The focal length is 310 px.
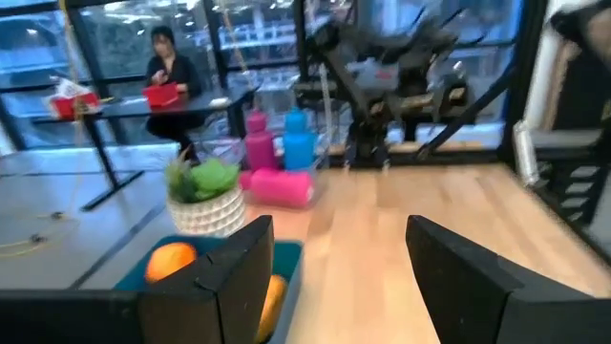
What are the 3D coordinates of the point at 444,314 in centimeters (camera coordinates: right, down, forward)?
(3.6, 3.7, 8.1)

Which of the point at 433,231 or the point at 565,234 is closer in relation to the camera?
the point at 433,231

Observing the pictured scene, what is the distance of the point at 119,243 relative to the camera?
6.199 feet

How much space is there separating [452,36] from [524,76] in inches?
12.78

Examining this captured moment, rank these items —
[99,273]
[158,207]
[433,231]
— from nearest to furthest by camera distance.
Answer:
[433,231], [99,273], [158,207]

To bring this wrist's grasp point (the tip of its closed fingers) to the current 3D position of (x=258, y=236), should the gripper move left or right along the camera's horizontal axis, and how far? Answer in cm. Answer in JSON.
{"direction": "left", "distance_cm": 2.4}

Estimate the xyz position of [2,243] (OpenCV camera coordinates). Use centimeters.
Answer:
(-196.4, 44.4, 196.7)

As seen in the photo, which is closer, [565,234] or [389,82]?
[565,234]

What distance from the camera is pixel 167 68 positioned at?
218.3 cm

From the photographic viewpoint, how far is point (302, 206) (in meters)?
0.644

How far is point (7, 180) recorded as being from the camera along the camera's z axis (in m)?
2.745

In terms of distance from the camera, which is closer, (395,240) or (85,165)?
(395,240)

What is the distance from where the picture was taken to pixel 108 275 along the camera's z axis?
65.14 inches

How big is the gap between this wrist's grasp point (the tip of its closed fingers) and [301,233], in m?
0.445

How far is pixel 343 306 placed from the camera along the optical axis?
409 millimetres

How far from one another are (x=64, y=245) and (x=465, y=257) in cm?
244.9

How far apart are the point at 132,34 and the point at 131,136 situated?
970 mm

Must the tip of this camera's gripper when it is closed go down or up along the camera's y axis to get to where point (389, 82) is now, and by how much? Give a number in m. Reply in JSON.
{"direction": "up", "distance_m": 0.208}

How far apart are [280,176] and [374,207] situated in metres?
0.212

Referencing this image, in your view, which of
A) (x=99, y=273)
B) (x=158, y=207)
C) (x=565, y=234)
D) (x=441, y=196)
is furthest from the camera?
(x=158, y=207)

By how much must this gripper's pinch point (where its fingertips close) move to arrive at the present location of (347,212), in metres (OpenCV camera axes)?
(0.065, 0.055, 0.481)

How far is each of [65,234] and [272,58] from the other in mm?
1991

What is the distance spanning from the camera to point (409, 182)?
66.9 cm

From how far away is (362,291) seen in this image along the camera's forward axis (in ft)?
1.401

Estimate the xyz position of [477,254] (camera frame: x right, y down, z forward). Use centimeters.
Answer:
(4.1, 2.0, 7.4)

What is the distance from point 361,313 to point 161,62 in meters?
2.343

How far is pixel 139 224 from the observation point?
2044 millimetres
